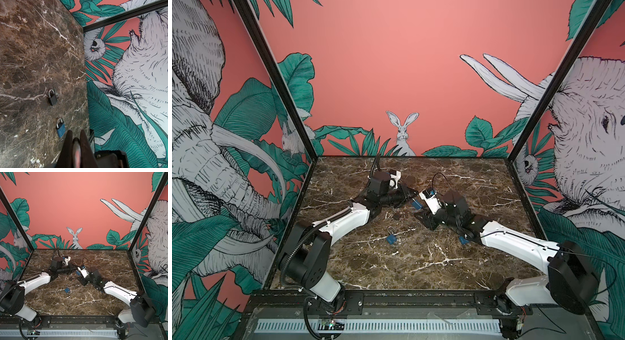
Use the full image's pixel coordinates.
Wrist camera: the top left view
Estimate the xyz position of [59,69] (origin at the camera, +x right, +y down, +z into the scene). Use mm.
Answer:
(-102, -58, 384)

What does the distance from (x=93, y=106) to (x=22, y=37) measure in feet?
2.035

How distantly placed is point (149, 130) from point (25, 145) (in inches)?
26.42

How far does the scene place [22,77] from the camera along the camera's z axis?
230 millimetres

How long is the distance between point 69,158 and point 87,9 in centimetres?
65.4

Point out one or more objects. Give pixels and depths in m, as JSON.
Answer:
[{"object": "dark padlock", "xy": [52, 98], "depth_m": 0.317}]

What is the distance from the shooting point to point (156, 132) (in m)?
0.603

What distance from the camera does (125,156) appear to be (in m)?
0.167

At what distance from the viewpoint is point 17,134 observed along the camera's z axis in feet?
0.703

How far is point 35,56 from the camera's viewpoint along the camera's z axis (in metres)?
0.270

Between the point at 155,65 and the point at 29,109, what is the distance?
2.206ft

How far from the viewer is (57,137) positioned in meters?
0.352

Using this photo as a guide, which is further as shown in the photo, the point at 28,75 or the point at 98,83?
the point at 98,83

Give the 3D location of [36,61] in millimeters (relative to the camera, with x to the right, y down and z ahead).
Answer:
(-146, -65, 273)

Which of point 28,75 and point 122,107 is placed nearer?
point 28,75

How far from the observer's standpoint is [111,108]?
2.268ft

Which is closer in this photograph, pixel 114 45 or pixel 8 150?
pixel 8 150

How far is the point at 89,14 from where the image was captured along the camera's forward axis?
584 mm
